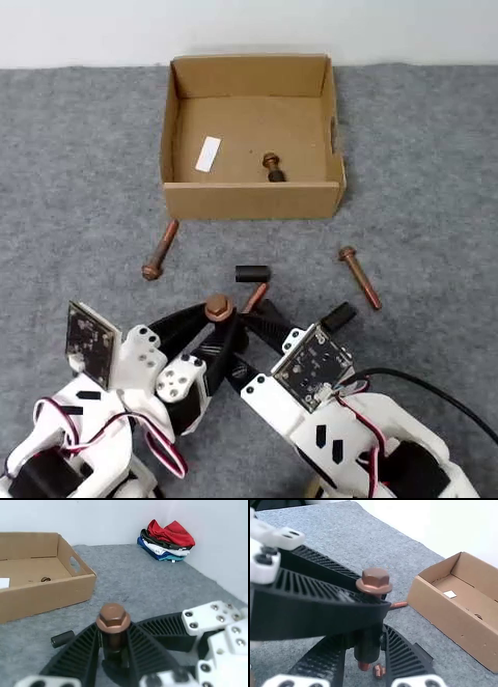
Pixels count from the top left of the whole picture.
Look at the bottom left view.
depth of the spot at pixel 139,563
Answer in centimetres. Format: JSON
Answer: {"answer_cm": 59.7}
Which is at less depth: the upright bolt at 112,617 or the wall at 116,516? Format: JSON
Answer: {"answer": "upright bolt"}
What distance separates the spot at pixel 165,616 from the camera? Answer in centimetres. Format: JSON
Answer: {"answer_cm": 14.8}
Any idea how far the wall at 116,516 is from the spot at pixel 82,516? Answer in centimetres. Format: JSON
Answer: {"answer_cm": 12.9}
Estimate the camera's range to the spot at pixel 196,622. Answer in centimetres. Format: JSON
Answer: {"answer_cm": 13.4}
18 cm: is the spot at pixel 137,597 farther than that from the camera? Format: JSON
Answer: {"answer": true}
